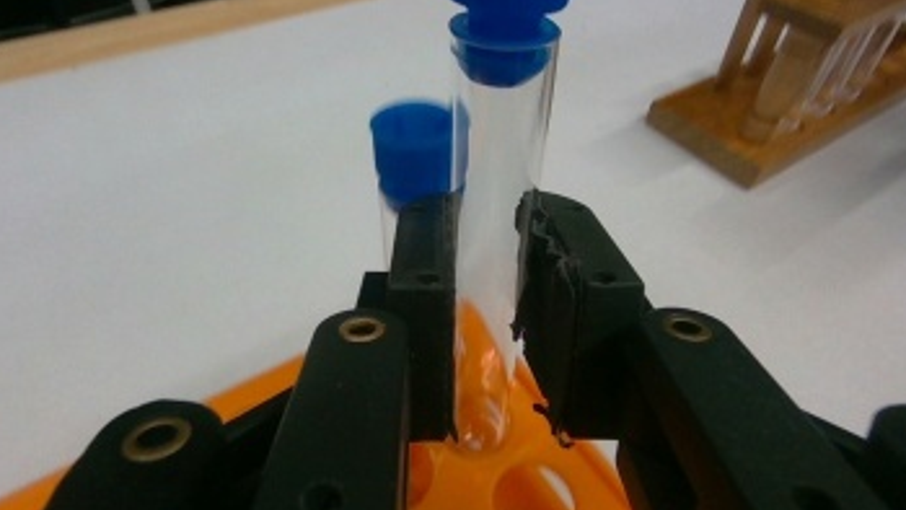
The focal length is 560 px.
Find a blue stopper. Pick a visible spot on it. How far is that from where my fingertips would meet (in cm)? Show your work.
Where the fingertips would meet: pixel (485, 261), depth ≈ 11.4 cm
Blue stopper: pixel (412, 125), depth ≈ 9.5 cm
Forward = object depth - fingertip depth = 9.5 - 11.4 = -1.9 cm
Right of the fingertips ≈ -1.4 cm
Down from the fingertips ≈ -2.4 cm
Straight-line distance = √(forward² + right² + down²) = √((-1.9)² + (-1.4)² + (-2.4)²) = 3.4 cm
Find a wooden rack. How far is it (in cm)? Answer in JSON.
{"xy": [827, 58], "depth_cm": 25.6}
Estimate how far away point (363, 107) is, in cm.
31.4
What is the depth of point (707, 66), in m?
0.362
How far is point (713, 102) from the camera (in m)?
0.304
